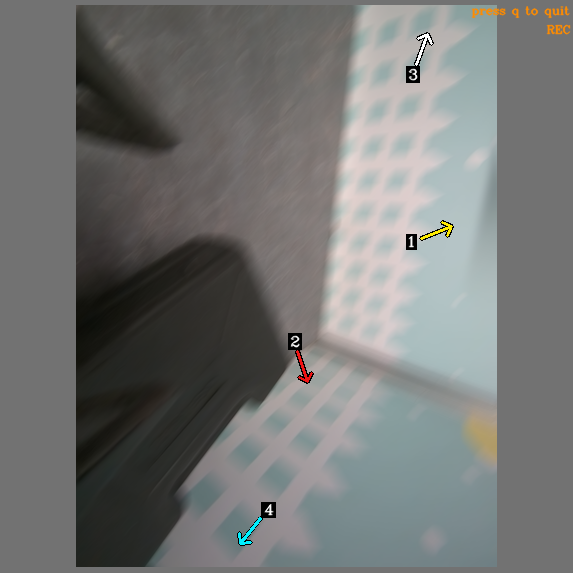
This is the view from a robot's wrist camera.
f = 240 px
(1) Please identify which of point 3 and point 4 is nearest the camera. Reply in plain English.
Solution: Point 4 is closer.
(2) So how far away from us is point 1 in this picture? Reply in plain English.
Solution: Looks like 39.1 centimetres.
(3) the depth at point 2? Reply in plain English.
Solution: Its depth is about 47.6 centimetres.
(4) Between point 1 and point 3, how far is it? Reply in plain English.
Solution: approx 31.6 centimetres
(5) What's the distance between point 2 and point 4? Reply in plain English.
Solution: Roughly 25.0 centimetres in a straight line.
